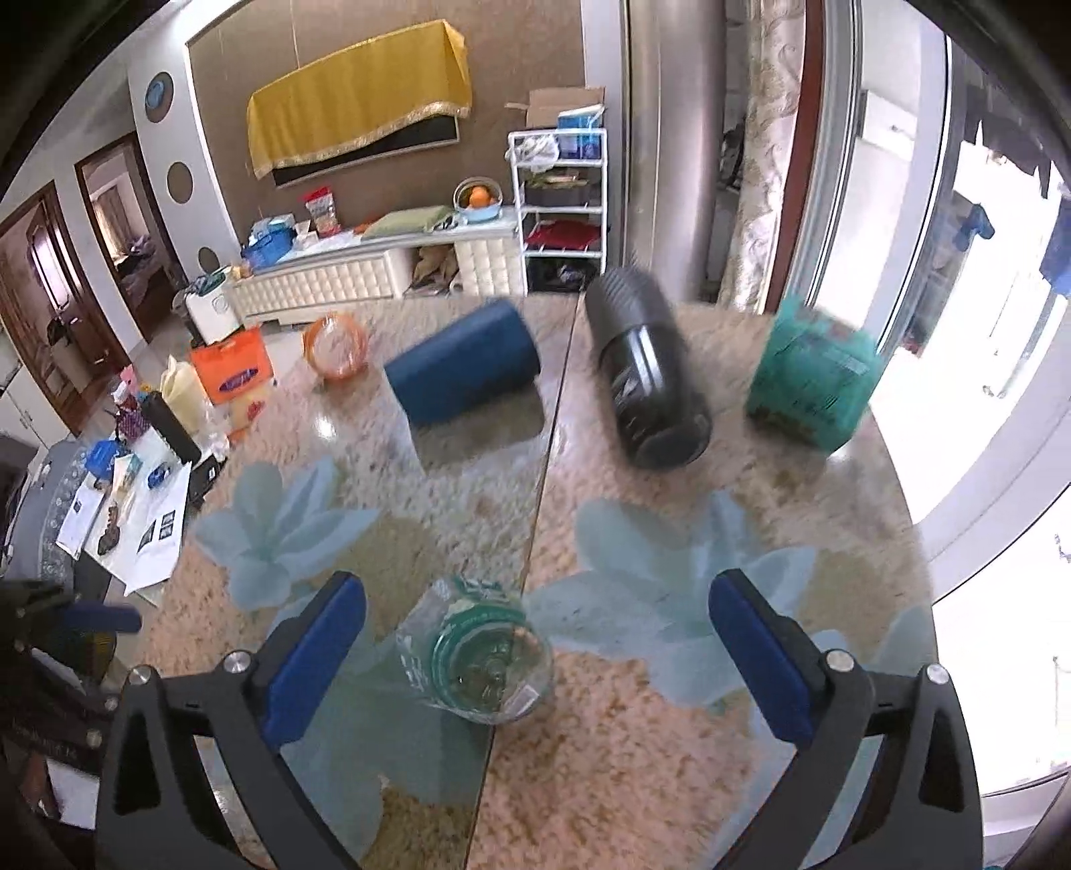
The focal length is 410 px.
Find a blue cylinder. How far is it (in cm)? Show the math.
Position in the image: (462, 375)
Endpoints: (397, 400), (530, 332)
Apparent span = sqrt((530 - 397)**2 + (400 - 332)**2) = 149 px
True span ~ 11.6 cm
Distance = focal length * true span / apparent span = 410 * 11.6 / 149 = 31.9 cm
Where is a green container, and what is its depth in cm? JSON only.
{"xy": [810, 381], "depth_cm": 24.5}
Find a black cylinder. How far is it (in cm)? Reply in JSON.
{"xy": [649, 375], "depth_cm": 26.2}
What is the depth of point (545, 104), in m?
1.177
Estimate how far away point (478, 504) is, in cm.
28.7
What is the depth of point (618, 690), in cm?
20.1
